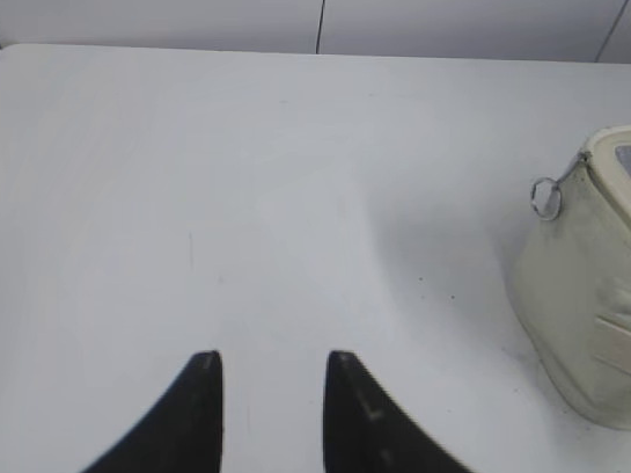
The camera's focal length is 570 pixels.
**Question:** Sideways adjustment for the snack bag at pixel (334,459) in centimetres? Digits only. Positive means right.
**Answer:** no snack bag in view

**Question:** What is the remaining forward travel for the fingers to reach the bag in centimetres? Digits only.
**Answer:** 23

